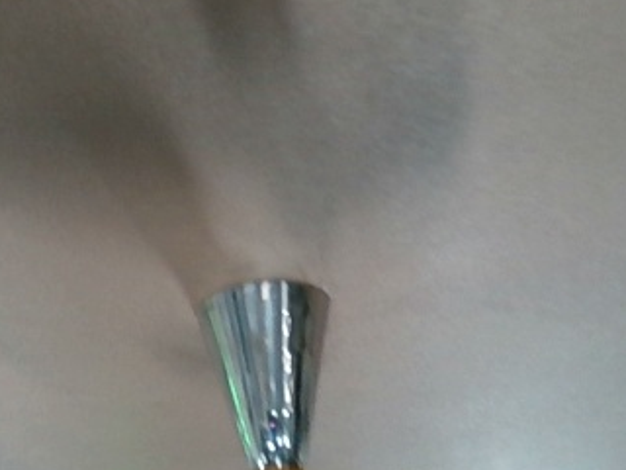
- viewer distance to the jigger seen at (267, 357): 214 millimetres
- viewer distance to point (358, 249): 204 millimetres
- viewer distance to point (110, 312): 220 millimetres
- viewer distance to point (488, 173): 178 millimetres
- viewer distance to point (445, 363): 293 millimetres
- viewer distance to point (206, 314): 223 millimetres
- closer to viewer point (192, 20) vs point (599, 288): Point (192, 20)
